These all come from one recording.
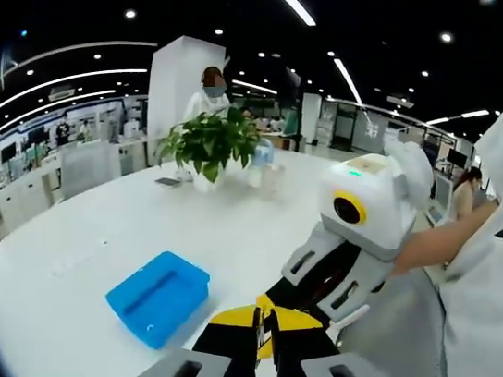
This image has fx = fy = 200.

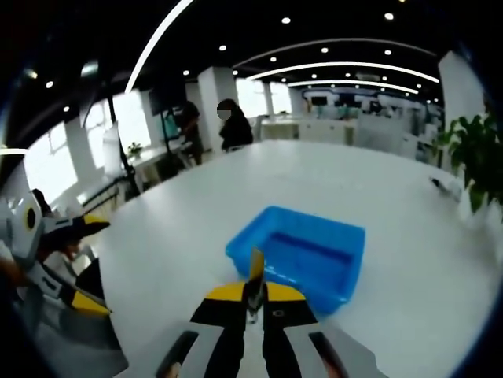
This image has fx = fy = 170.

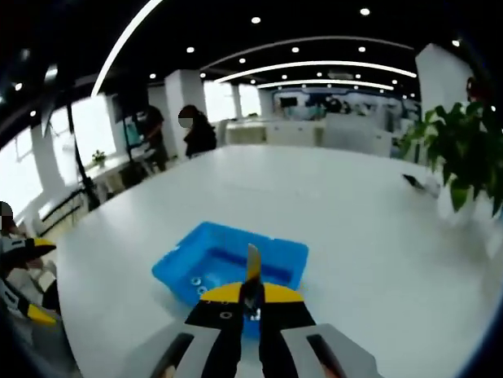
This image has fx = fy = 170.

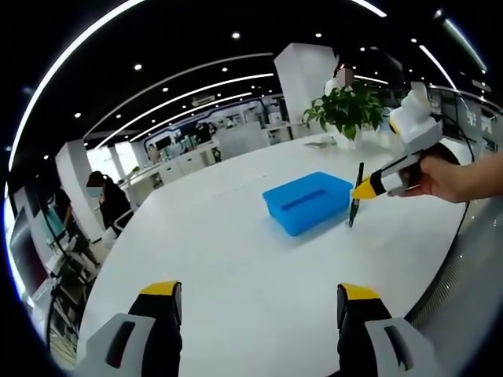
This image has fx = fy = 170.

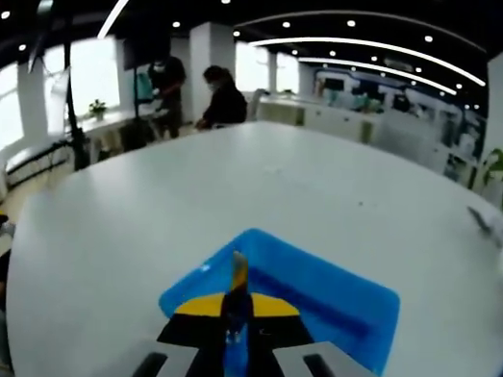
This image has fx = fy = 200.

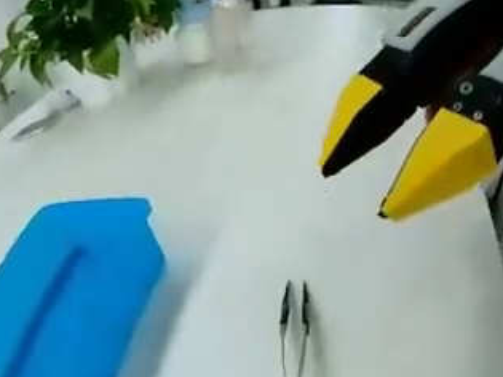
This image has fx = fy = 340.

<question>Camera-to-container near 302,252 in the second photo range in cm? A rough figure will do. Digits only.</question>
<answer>26</answer>
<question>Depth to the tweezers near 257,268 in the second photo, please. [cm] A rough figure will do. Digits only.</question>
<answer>9</answer>
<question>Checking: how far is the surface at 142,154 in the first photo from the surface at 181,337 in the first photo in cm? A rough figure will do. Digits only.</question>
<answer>387</answer>
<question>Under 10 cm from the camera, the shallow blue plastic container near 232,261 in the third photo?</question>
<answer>No</answer>
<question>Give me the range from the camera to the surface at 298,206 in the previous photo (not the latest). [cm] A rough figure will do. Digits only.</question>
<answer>35</answer>
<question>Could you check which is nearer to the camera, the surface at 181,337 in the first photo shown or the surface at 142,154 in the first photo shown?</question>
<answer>surface at 181,337 in the first photo shown</answer>
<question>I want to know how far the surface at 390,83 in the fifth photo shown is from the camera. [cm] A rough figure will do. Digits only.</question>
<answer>354</answer>
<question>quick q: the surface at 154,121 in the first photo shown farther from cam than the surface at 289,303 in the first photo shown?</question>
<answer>Yes</answer>
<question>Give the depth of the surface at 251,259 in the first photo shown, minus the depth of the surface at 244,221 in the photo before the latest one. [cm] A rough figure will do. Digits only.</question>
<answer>12</answer>
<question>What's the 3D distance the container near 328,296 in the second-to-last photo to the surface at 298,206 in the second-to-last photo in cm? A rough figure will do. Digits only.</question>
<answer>20</answer>
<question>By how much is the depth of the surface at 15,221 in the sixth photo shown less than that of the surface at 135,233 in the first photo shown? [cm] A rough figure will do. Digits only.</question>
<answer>12</answer>
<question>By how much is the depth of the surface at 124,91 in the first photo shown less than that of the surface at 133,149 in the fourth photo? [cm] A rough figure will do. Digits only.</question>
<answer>62</answer>
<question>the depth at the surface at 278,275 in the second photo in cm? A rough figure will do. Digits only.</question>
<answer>18</answer>
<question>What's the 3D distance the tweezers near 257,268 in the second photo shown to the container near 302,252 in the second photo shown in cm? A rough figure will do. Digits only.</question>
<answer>19</answer>
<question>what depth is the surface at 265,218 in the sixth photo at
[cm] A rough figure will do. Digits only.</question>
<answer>26</answer>
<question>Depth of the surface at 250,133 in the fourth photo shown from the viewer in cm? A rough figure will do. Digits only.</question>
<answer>175</answer>
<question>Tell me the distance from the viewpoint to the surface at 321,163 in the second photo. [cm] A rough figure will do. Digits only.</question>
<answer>61</answer>
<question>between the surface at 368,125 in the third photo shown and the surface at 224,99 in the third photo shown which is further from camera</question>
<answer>surface at 224,99 in the third photo shown</answer>
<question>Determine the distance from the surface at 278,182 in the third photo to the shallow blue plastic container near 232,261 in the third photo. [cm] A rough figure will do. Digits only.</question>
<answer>32</answer>
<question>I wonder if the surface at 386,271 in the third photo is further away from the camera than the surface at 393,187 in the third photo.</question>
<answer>No</answer>
